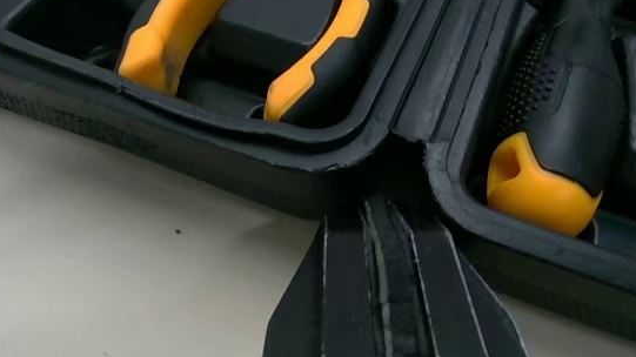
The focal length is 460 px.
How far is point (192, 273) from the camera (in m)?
0.103
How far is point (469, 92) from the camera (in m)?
0.096
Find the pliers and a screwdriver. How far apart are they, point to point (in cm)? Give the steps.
Pliers: pixel (168, 26), depth ≈ 10.2 cm
Screwdriver: pixel (560, 114), depth ≈ 9.4 cm
Difference in the image plane ≈ 8.7 cm
Depth difference = 10.2 − 9.4 = 0.8 cm
Straight-line distance = √(difference in the image plane² + depth difference²) = √(8.7² + 0.8²) = 8.7 cm
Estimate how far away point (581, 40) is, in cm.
10.8
